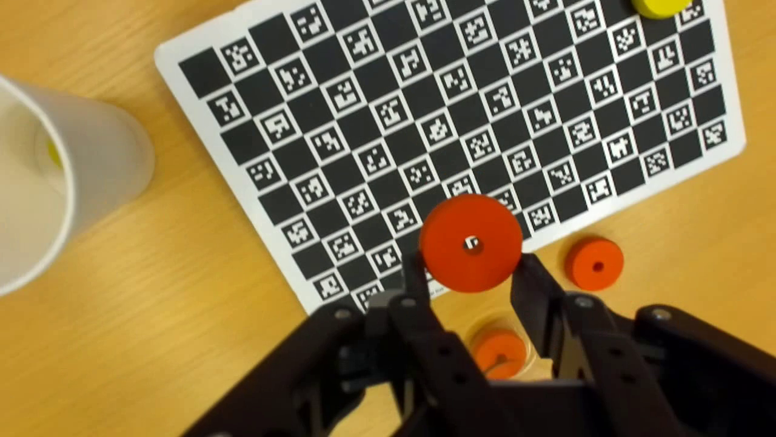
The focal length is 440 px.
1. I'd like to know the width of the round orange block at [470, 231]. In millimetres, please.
Best guess: 36 mm.
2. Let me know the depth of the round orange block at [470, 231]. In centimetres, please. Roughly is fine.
Roughly 16 cm from the viewpoint.
